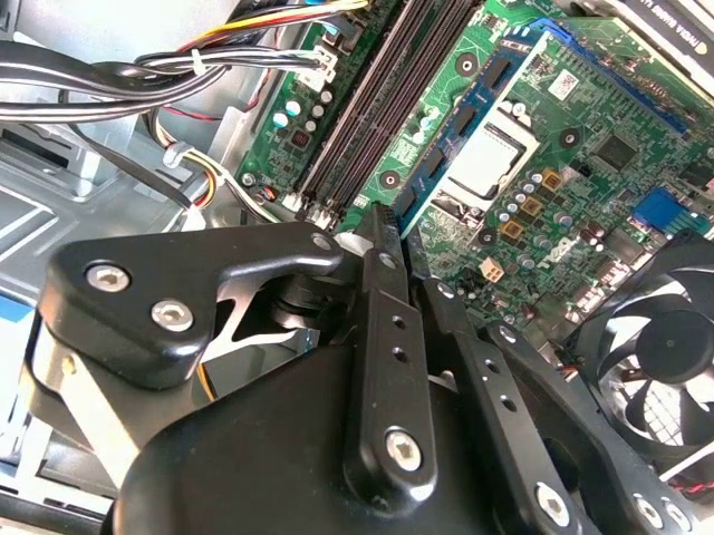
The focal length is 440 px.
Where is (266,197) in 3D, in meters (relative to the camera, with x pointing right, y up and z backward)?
(-0.054, 0.040, -0.267)

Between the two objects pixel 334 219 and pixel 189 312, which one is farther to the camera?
pixel 334 219

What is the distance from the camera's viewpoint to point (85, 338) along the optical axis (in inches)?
2.75

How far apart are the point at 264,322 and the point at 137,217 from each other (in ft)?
0.36

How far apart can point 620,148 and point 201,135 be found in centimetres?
24.8

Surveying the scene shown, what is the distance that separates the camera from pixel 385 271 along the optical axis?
0.13m

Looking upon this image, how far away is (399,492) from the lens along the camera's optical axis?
6.1 cm

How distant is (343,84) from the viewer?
0.23 m

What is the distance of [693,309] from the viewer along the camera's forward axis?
20.8 cm

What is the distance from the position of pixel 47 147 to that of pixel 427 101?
225mm

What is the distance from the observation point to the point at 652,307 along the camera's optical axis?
0.23 metres

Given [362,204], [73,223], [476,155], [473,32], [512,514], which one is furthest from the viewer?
[362,204]

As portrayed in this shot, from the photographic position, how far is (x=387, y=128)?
24.6cm

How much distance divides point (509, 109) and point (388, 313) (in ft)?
0.62

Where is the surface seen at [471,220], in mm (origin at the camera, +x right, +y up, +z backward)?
(72, 27, -275)

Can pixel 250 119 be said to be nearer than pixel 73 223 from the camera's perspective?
No

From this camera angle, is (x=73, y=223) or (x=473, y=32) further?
(x=473, y=32)

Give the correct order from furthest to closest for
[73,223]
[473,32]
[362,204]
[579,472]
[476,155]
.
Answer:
1. [362,204]
2. [476,155]
3. [473,32]
4. [73,223]
5. [579,472]

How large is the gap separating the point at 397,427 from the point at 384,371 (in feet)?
0.04

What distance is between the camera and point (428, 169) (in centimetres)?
16.3

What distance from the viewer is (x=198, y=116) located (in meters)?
0.26

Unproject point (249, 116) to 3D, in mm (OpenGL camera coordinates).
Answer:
(-62, 86, -256)

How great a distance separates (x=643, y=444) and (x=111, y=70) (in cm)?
27.9
